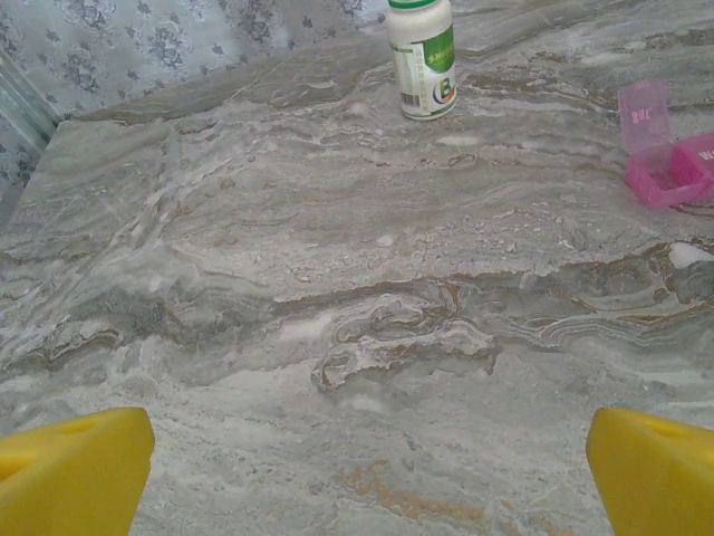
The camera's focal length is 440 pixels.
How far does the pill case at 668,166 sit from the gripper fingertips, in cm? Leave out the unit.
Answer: 27.4
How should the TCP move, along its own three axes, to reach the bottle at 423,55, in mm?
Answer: 41 right / 75 up / 300 forward
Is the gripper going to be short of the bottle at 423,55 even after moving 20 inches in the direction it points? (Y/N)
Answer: N
